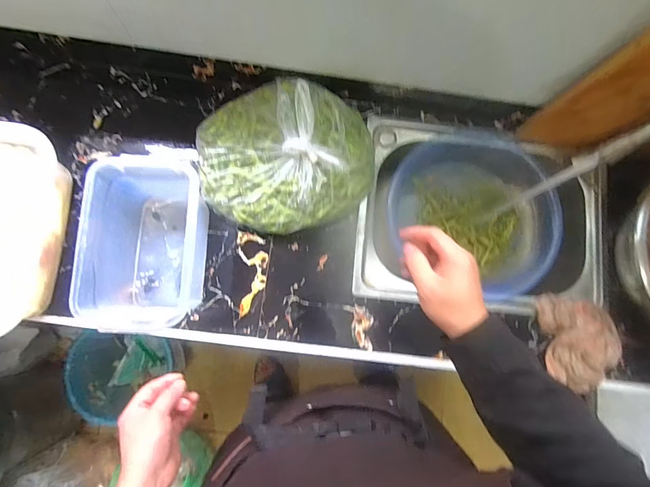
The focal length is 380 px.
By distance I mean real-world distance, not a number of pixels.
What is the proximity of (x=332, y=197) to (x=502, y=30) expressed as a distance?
1.073 feet

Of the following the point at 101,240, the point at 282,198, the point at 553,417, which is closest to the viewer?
the point at 553,417

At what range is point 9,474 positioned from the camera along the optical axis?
97.9 centimetres

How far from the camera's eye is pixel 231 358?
1.34 m

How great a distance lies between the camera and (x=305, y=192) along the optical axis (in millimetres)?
613

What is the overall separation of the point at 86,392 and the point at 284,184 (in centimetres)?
93.3

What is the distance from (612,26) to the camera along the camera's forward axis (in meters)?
0.45

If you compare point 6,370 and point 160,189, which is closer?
point 160,189

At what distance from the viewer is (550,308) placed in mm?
658

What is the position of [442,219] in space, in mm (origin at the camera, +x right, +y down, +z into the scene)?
(230, -48, 740)

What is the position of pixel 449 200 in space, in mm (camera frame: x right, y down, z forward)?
(251, -87, 765)

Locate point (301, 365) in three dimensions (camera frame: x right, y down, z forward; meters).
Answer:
(-0.085, 0.445, 1.382)

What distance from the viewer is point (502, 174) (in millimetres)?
740

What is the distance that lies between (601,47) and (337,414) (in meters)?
0.55

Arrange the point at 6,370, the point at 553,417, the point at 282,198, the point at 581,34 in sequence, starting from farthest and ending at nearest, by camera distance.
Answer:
the point at 6,370 > the point at 282,198 > the point at 581,34 > the point at 553,417

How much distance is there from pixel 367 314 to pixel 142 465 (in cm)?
39.2

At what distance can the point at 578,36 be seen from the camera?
0.47 metres

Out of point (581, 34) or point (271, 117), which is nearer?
point (581, 34)

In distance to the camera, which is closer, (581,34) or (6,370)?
(581,34)

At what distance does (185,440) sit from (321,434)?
3.214 feet

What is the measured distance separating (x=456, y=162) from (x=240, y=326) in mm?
524

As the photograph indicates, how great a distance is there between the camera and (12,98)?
626 millimetres

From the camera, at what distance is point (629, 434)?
4.170 feet
